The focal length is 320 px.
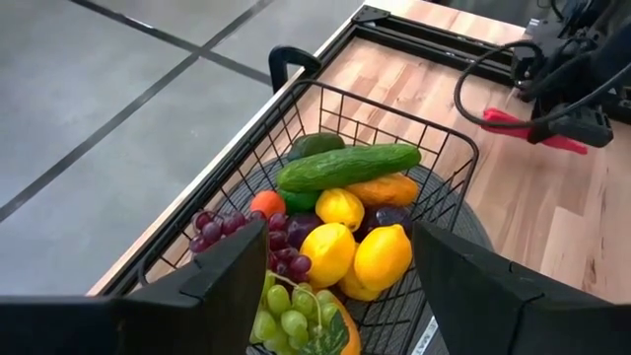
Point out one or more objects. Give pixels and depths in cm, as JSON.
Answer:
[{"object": "cucumber", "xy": [347, 167], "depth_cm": 35.3}]

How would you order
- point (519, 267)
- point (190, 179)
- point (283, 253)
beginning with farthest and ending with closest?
point (190, 179)
point (283, 253)
point (519, 267)

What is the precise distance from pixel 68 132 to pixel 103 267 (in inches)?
33.51

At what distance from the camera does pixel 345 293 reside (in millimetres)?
344

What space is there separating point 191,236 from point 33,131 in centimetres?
188.0

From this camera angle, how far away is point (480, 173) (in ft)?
1.46

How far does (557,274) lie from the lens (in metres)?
0.37

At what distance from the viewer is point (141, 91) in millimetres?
1809

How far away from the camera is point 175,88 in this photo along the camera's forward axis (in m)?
1.81

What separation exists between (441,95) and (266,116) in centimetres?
29.0

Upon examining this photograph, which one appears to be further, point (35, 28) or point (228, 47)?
point (35, 28)

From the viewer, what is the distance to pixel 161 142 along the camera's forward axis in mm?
1596

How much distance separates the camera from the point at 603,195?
418 mm

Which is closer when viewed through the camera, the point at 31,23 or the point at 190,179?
the point at 190,179

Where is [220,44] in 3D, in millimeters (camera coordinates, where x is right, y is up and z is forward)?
(-615, 857, 2010)

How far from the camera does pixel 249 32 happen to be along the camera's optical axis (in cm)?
207.8

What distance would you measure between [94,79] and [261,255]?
230.8cm

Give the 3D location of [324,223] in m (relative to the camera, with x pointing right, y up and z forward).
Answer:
(0.008, -0.048, 0.361)
